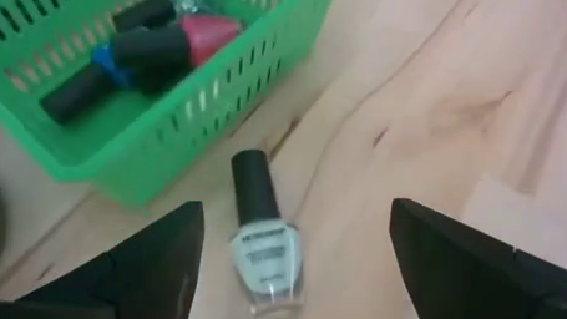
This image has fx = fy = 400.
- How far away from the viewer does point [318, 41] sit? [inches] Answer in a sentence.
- The estimated depth of point [318, 41] from the camera is 8.6 in.
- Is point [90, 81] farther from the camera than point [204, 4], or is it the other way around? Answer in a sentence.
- For point [90, 81] versus point [204, 4], the deeper object is point [204, 4].
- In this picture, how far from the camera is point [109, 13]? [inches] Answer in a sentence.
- From where the picture was taken, point [109, 13] is about 8.2 in away.
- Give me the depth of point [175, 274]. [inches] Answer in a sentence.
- From the lens, point [175, 274] is about 3.2 in away.
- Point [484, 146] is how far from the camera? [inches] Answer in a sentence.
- The distance from the camera to point [484, 146] is 7.3 in.
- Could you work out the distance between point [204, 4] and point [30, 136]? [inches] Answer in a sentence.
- distance from point [204, 4] to point [30, 136] is roughly 5.3 in
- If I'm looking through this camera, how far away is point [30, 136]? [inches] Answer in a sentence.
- Point [30, 136] lies at roughly 4.4 in from the camera.
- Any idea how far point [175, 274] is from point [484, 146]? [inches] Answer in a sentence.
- distance from point [175, 274] to point [484, 146] is roughly 6.1 in
